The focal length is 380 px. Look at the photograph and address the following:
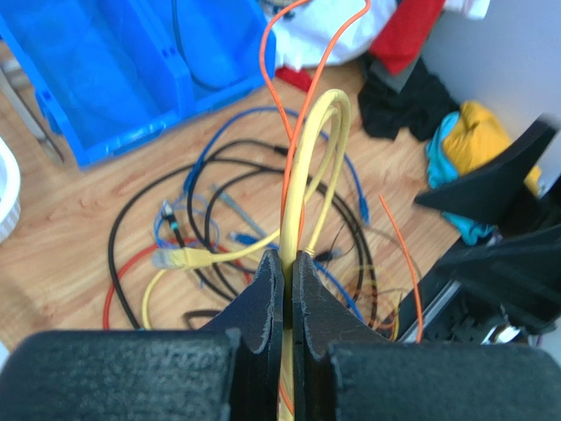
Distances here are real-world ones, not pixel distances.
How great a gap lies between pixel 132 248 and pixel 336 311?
0.440m

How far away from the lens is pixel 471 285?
9.78 inches

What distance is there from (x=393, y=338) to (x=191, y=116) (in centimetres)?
41.3

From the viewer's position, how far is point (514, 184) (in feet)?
1.005

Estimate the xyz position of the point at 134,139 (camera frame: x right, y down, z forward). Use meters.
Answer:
(-0.187, -0.091, 0.491)

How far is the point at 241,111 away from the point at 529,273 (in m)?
0.470

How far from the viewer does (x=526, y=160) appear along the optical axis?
29.4 cm

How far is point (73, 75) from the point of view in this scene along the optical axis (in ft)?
1.710

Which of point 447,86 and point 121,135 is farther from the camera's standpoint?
point 447,86

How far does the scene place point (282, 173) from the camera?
57.4 centimetres

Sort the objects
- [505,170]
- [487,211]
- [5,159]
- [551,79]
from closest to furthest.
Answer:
[505,170]
[487,211]
[5,159]
[551,79]

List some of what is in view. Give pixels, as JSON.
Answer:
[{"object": "thin orange cord", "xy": [263, 53]}, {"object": "yellow cable", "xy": [325, 132]}]

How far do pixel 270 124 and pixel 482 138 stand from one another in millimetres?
334

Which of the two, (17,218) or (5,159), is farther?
(17,218)

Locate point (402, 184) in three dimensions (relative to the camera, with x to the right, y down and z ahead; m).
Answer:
(0.202, -0.043, 0.623)

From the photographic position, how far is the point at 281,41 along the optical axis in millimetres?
621

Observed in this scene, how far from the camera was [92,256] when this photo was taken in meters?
0.463

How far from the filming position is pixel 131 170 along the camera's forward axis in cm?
52.0
